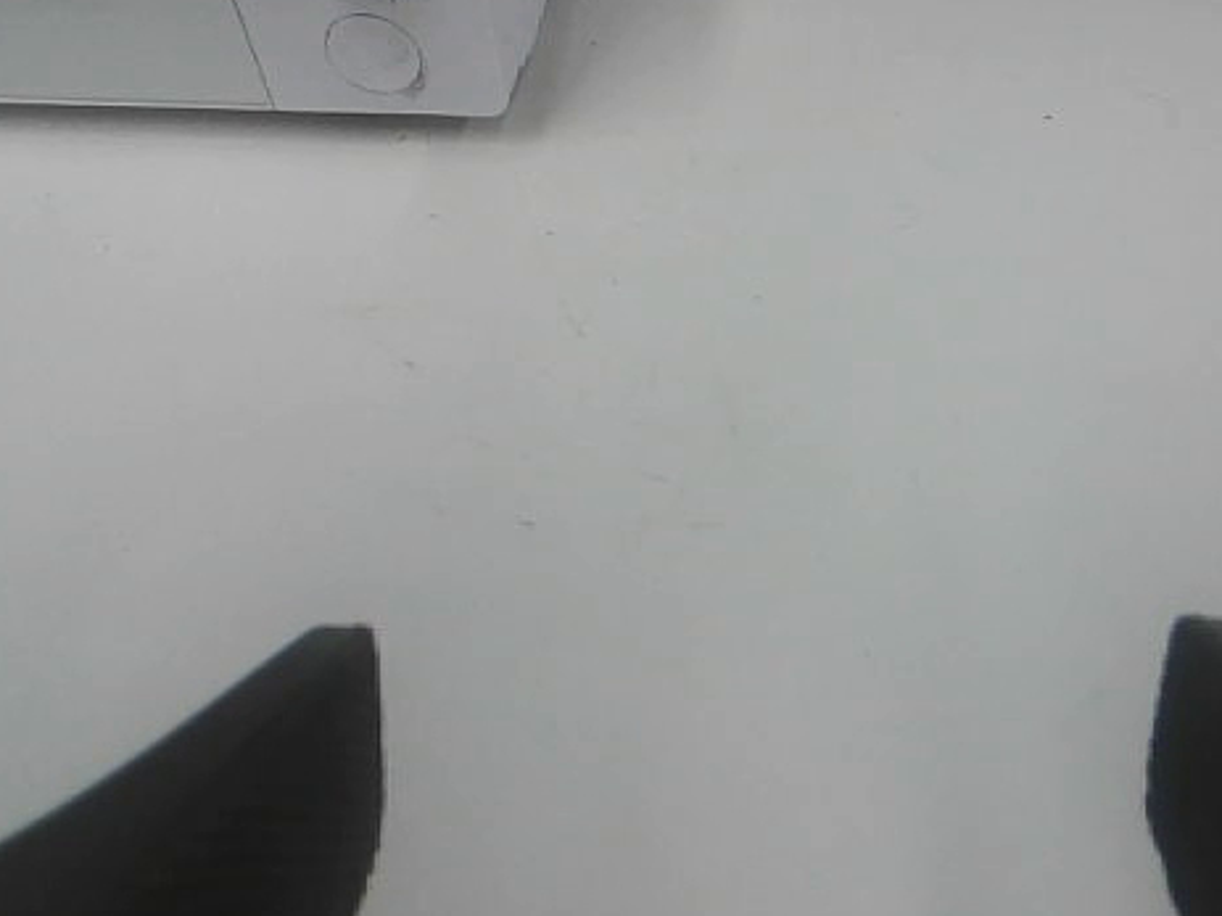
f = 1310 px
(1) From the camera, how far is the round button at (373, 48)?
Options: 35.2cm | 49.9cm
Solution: 49.9cm
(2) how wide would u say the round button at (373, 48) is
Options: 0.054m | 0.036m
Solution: 0.036m
